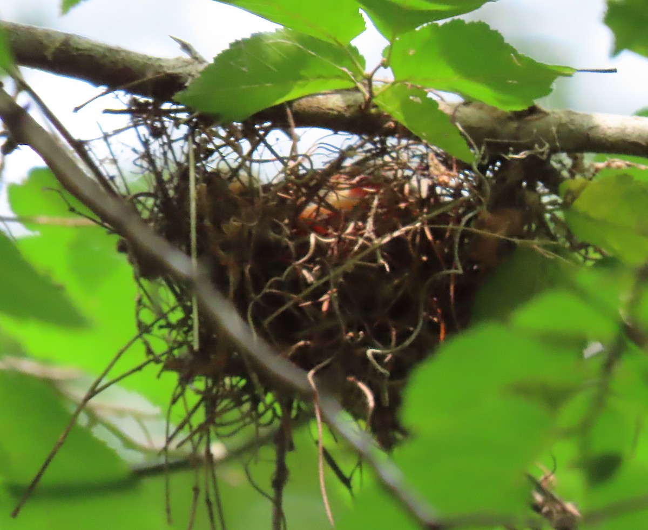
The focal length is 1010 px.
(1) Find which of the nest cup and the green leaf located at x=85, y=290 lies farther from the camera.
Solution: The green leaf
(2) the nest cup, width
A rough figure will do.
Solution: ~77 millimetres
